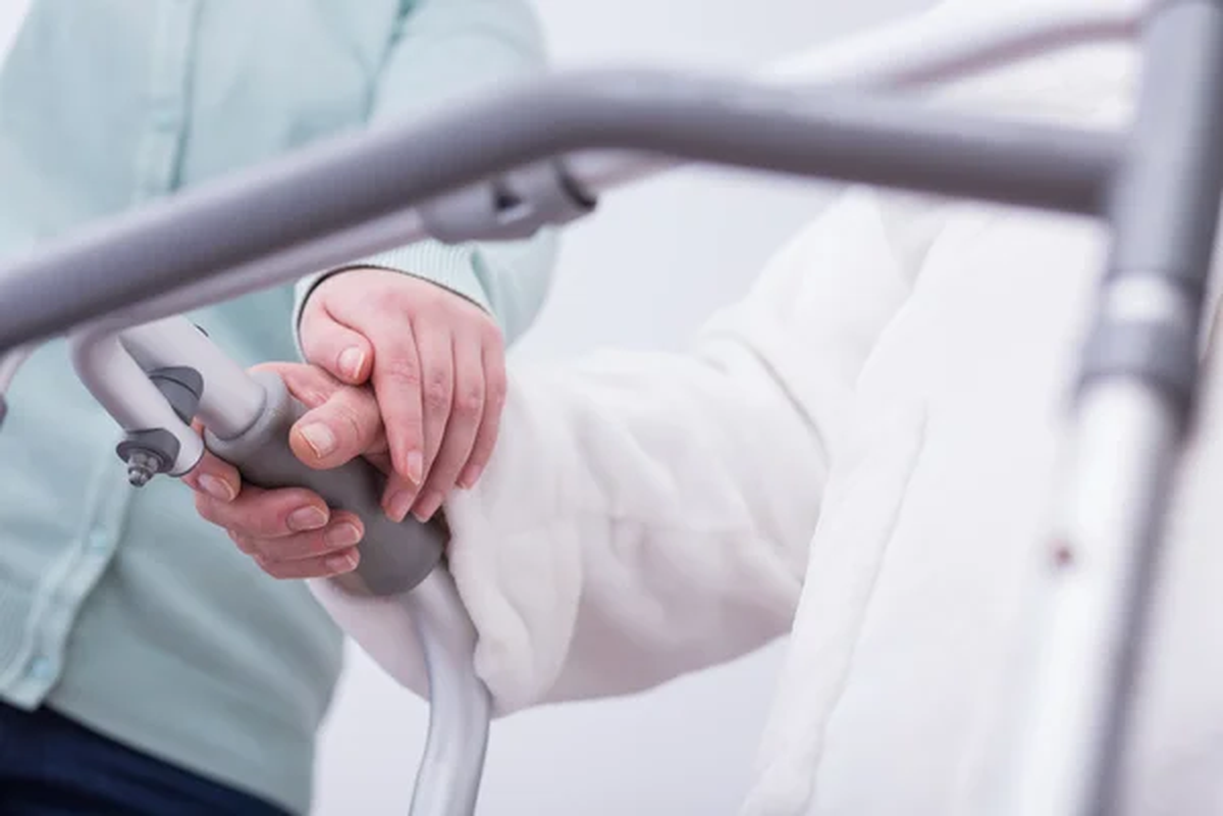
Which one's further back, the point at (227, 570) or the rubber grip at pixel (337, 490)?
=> The point at (227, 570)
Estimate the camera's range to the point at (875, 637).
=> 38.4 in
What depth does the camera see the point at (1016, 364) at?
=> 39.1 in
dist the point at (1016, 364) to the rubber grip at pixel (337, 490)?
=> 12.0 in
